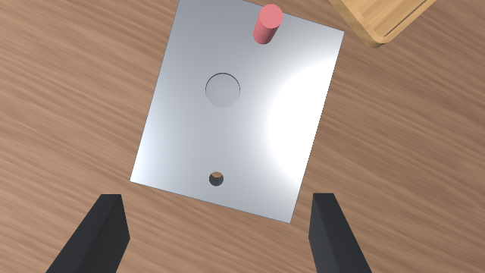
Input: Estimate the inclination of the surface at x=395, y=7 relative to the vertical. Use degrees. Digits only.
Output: 90
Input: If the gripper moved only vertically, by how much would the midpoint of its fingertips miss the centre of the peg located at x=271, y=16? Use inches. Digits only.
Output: 4
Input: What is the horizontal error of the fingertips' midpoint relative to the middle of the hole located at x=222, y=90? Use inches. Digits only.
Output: 2
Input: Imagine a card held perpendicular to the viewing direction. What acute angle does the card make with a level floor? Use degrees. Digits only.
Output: 4
